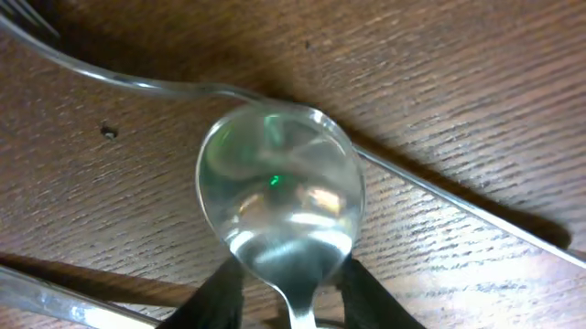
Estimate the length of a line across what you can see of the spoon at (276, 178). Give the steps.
Actual size ≈ 5.4 cm
Opposite edges: (225, 116), (342, 260)
Size in the image = sqrt((342 - 225)^2 + (260 - 116)^2) = 186 px
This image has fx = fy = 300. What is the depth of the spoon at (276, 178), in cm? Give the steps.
Depth = focal length * actual size / size in the image = 300 * 5.4 / 186 = 8.7 cm
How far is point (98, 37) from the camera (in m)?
0.073
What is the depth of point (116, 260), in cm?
9.5
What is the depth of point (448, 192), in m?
0.088
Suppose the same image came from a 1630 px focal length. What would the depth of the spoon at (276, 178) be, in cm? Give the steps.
Depth = focal length * actual size / size in the image = 1630 * 5.4 / 186 = 47.3 cm
